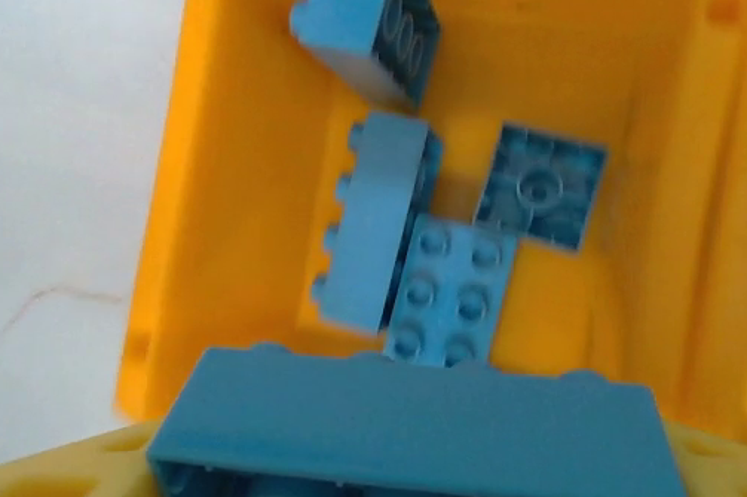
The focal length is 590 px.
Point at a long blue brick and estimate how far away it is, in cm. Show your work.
Location: (423, 439)
Opposite edges: (152, 469), (677, 469)
Apparent size = 677 - 152 = 525 px
Actual size ≈ 6.2 cm
Depth = focal length * actual size / apparent size = 590 * 6.2 / 525 = 7.0 cm
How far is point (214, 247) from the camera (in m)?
0.149
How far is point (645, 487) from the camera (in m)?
0.064
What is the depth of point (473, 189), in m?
0.194
